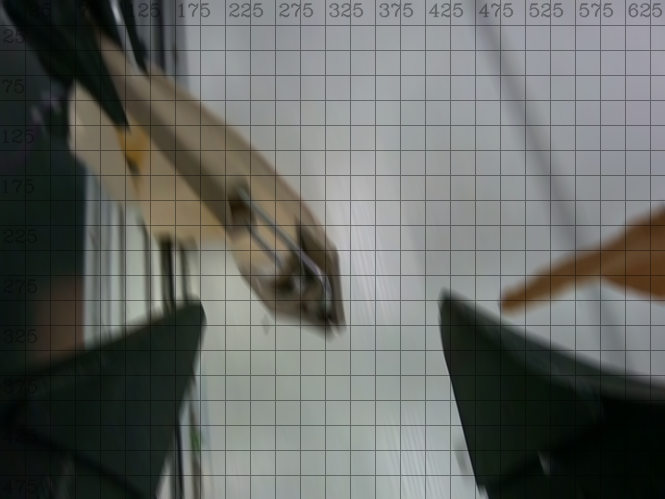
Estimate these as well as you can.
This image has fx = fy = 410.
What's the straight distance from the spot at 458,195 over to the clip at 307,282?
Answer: The estimated distance from the clip at 307,282 to the spot at 458,195 is 15.3 inches.
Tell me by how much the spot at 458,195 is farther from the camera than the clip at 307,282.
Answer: From the camera, the spot at 458,195 is more distant than the clip at 307,282 by 13.7 inches.
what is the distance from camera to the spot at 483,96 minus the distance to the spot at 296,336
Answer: With the spot at 296,336 set to zero depth, the spot at 483,96 sits at 3.3 inches.
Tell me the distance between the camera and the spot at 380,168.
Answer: The spot at 380,168 has a depth from the camera of 19.8 inches.
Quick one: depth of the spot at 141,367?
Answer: From the viewpoint of this photo, the spot at 141,367 is 4.0 inches away.
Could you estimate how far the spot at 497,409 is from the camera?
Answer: The spot at 497,409 lies at roughly 3.8 inches from the camera.
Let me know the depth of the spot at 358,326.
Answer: The spot at 358,326 lies at roughly 17.5 inches from the camera.
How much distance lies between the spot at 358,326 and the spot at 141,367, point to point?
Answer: The segment joining the spot at 358,326 and the spot at 141,367 has a length of 14.0 inches.
